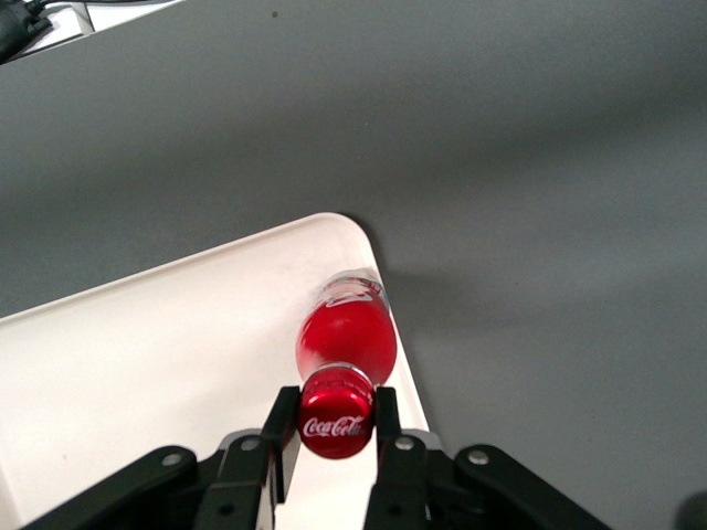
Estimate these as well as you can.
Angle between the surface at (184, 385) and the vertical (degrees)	90
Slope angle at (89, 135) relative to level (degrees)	0
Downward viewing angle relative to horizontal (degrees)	85
